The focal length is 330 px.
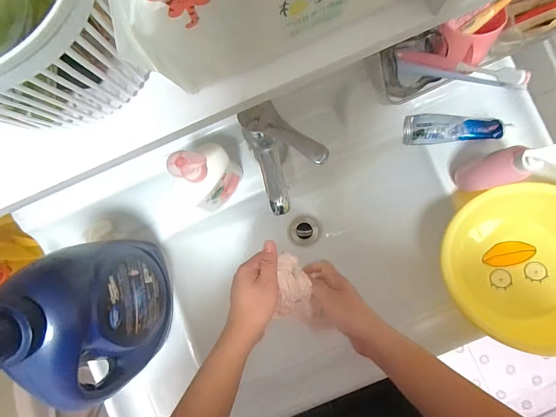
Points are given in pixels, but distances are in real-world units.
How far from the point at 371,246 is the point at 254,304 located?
11.72 inches

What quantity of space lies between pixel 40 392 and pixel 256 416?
12.56 inches

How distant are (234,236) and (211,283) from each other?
9.9 cm

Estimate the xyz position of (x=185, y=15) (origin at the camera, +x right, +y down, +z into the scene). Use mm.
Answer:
(-36, -76, 129)

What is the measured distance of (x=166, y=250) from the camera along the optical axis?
0.568m

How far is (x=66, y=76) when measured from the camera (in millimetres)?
149

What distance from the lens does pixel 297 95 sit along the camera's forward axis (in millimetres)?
520

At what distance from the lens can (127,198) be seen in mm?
540

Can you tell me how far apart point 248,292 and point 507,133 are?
1.579ft

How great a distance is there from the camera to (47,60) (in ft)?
0.437

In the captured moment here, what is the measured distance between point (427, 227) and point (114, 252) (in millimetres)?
492

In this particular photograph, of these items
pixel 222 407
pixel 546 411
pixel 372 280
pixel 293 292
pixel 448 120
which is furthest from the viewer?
pixel 546 411

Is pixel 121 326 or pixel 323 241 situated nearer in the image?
pixel 121 326

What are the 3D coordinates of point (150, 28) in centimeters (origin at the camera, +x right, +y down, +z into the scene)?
(-5.0, -7.0, 12.8)

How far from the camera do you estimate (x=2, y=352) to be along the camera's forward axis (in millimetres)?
284

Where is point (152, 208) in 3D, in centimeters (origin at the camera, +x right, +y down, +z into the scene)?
(-20.9, 0.0, 54.9)

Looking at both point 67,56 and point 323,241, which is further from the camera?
point 323,241

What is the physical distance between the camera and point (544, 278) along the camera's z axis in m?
0.496

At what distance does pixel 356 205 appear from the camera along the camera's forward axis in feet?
1.995

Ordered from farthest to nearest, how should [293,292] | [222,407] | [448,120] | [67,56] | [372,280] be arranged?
[372,280], [448,120], [293,292], [222,407], [67,56]

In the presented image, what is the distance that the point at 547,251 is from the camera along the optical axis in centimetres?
49.7

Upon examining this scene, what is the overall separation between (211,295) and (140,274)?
0.179 m

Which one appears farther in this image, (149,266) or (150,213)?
(150,213)
